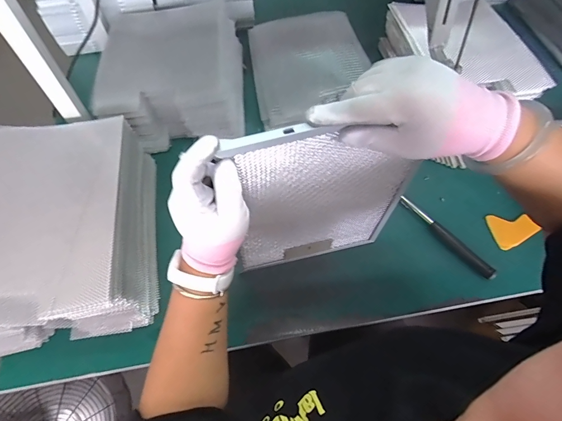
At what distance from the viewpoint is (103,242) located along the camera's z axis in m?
0.46

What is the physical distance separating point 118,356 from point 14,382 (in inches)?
5.49

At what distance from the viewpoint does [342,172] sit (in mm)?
388

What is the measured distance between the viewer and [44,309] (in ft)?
1.38

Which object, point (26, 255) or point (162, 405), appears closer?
point (162, 405)

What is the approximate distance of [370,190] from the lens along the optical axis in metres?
0.46

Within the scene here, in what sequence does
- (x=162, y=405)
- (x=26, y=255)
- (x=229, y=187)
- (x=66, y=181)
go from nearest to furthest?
(x=229, y=187)
(x=162, y=405)
(x=26, y=255)
(x=66, y=181)

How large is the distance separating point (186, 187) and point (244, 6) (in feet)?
2.63

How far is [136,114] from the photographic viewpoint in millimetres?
629

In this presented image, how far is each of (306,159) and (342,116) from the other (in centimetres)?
7.1

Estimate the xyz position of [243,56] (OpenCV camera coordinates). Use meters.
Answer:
(-0.097, -0.400, 0.859)

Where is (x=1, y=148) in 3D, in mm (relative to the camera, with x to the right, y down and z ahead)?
(-452, -100, 534)

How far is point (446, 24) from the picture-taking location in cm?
34.2

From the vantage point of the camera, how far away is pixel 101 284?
0.43 metres

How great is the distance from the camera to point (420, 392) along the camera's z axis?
0.890 ft

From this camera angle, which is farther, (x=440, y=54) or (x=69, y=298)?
(x=69, y=298)

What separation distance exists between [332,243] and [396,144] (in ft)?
1.00

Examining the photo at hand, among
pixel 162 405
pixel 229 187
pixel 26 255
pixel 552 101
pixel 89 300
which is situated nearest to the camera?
pixel 229 187

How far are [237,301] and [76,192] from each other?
1.016ft

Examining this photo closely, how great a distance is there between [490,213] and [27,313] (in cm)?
75.7

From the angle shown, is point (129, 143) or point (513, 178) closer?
point (513, 178)

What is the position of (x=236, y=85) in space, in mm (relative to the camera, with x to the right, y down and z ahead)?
(-104, -288, 762)

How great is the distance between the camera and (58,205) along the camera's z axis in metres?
0.52
